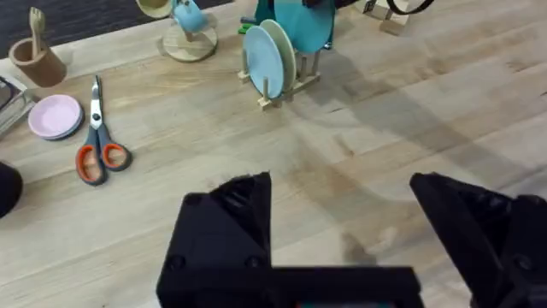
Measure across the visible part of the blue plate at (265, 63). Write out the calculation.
Physical size: about 11.0 cm
Edges: (257, 26), (271, 97)
Apparent size = sqrt((271 - 257)^2 + (97 - 26)^2) = 72 px
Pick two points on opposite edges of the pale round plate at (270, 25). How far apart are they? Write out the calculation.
Physical size: about 9.8 cm
Edges: (270, 19), (293, 83)
Apparent size = sqrt((293 - 270)^2 + (83 - 19)^2) = 68 px
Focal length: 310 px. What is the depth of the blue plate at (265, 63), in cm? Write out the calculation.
Distance from the camera = focal length * physical size / apparent size = 310 * 11.0 / 72 = 47.4 cm
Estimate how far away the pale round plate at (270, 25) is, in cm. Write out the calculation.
Distance from the camera = focal length * physical size / apparent size = 310 * 9.8 / 68 = 44.7 cm
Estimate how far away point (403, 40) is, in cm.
61.6
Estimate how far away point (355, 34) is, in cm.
61.9
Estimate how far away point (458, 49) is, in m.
0.609
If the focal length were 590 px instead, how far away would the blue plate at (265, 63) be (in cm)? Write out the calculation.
Distance from the camera = focal length * physical size / apparent size = 590 * 11.0 / 72 = 90.1 cm
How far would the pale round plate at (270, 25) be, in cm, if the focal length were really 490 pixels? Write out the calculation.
Distance from the camera = focal length * physical size / apparent size = 490 * 9.8 / 68 = 70.6 cm
